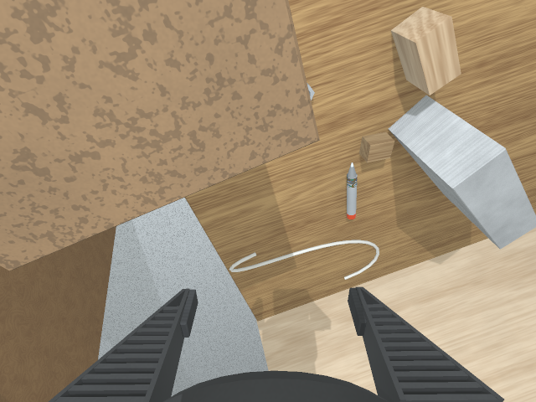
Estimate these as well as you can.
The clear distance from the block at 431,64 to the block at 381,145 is 6.4 cm.
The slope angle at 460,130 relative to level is 90 deg.
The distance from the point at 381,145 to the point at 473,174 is 10.4 cm.
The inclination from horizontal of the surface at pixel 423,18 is 90 deg.
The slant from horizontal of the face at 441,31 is 1 deg.
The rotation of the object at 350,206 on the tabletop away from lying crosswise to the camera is 80 deg.
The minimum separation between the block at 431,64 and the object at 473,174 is 3.5 cm.
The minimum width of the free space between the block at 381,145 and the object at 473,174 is 0.4 cm.
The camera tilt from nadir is 45 deg.
